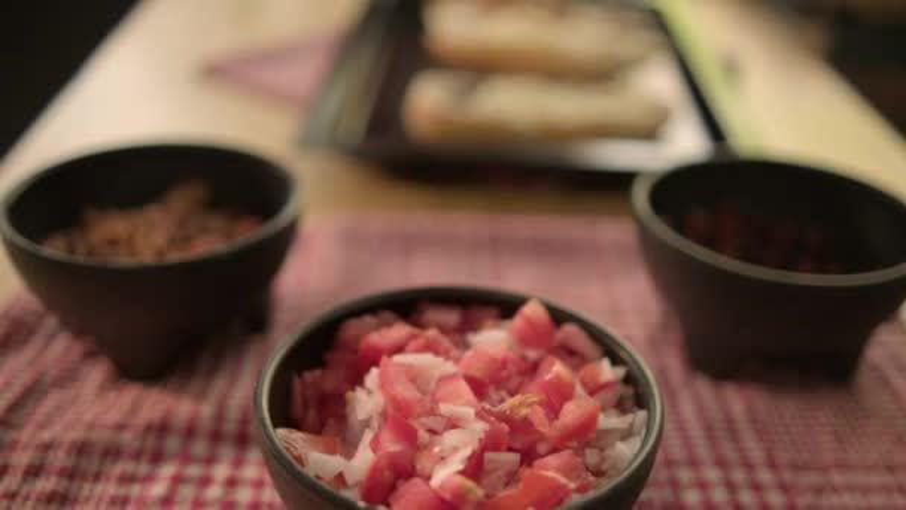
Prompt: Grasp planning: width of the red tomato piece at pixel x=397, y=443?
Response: 0.013 m

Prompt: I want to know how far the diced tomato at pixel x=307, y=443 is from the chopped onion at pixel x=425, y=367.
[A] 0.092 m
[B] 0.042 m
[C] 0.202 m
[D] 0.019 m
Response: B

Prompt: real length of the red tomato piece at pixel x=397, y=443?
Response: 0.018 m

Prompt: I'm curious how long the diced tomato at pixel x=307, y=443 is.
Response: 0.018 m

